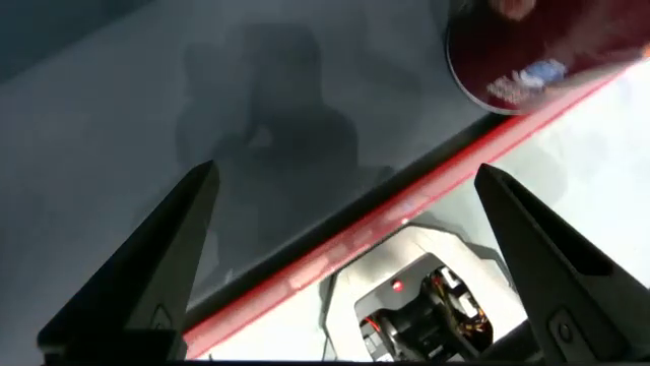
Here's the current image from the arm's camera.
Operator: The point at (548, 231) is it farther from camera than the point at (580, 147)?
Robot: no
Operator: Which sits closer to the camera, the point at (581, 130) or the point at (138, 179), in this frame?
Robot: the point at (138, 179)
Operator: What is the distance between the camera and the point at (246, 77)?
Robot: 168 millimeters
